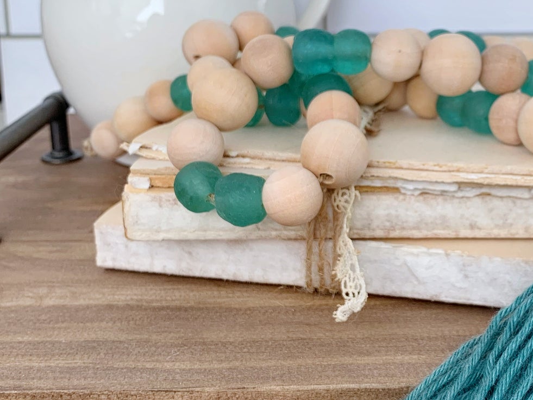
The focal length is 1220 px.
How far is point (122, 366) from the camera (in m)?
0.363
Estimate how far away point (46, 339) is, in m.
0.376
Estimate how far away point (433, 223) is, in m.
0.401
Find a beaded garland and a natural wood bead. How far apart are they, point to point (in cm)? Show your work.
Beaded garland: pixel (372, 83), depth ≈ 43.9 cm
Natural wood bead: pixel (334, 152), depth ≈ 37.7 cm
Offset across the image ≈ 2.7 cm
Depth offset = 43.9 − 37.7 = 6.2 cm
Straight-line distance = √(offset across the image² + depth offset²) = √(2.7² + 6.2²) = 6.8 cm
